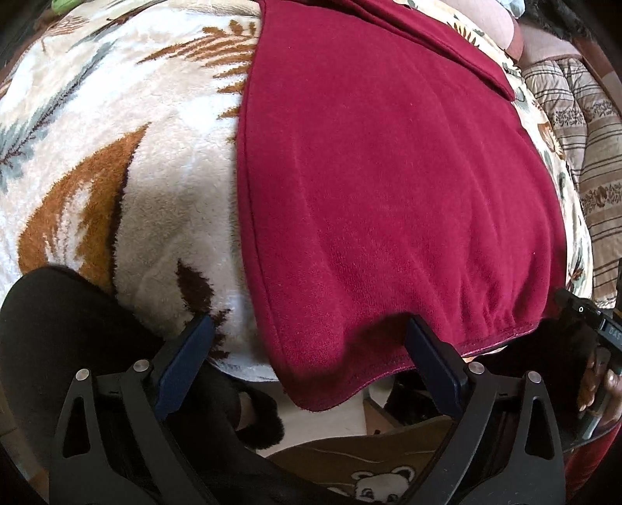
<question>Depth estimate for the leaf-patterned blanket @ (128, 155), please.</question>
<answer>Approximately 93 mm</answer>
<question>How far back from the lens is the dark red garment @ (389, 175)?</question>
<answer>Approximately 116 mm</answer>
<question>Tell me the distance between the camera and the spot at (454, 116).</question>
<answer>Approximately 140 mm</answer>
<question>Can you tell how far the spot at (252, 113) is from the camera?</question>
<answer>Approximately 100 mm</answer>
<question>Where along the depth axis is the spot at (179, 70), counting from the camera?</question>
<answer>Approximately 103 mm</answer>
